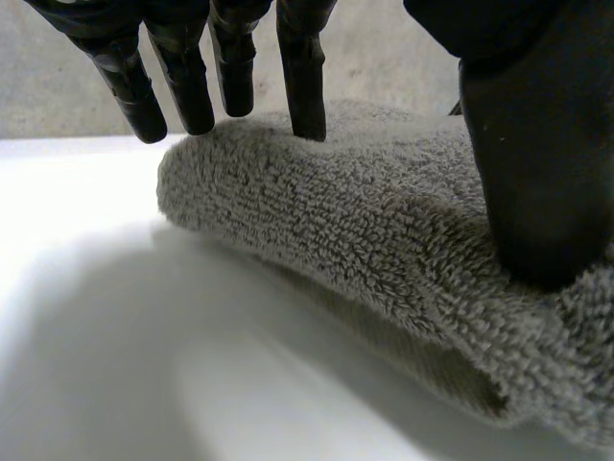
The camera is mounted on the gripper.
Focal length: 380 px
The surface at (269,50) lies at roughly 63 cm from the camera.
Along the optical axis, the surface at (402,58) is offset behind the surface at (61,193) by 49 cm.
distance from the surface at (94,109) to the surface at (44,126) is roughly 7 cm
